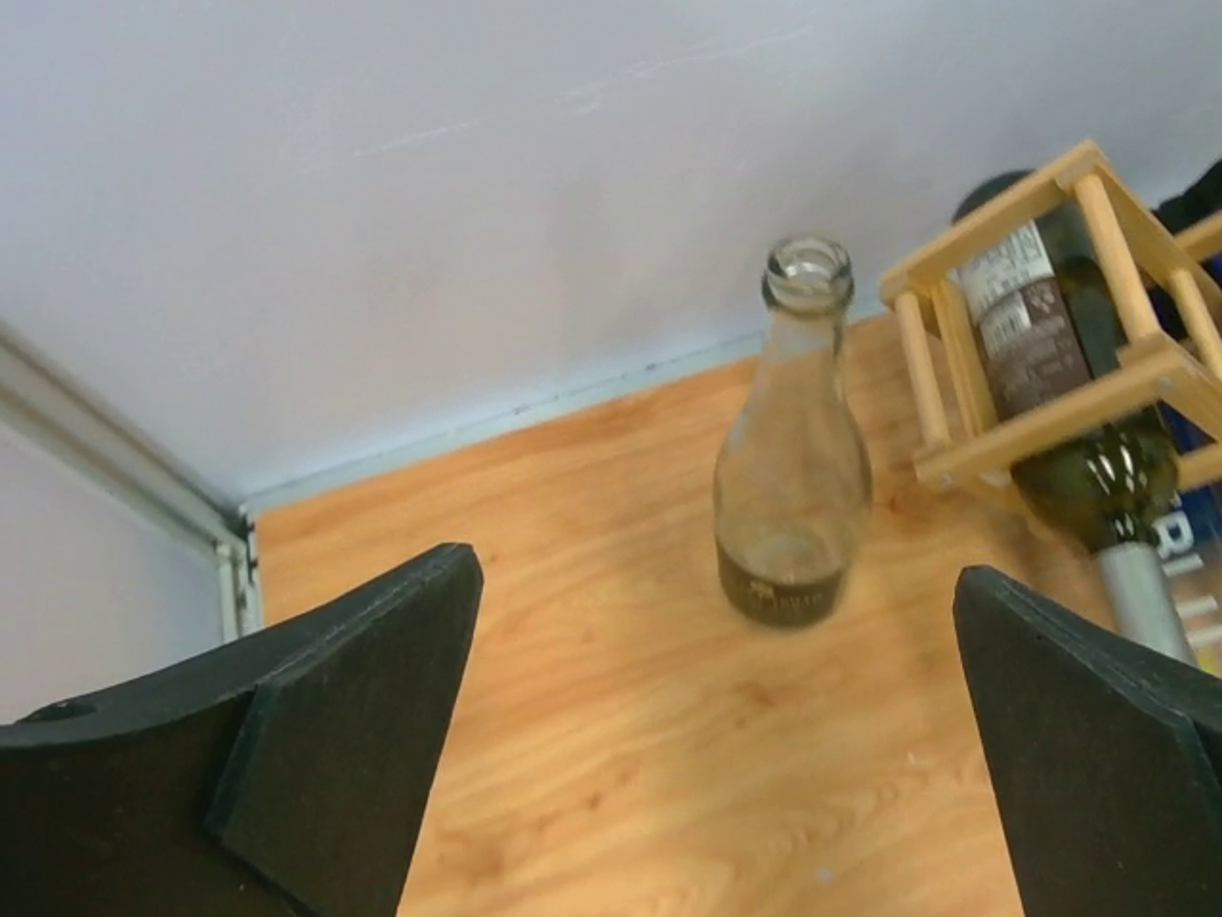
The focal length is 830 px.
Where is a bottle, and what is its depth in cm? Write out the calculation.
Pixel: (789, 467)
Endpoints: (730, 431), (860, 431)
Size in the image = 860 − 730 = 130 px
Real size ≈ 5.9 cm
Depth = focal length × real size ÷ size in the image = 830 × 5.9 ÷ 130 = 37.7 cm
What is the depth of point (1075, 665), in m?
0.098
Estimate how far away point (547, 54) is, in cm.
40.7
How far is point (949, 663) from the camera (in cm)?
51.1
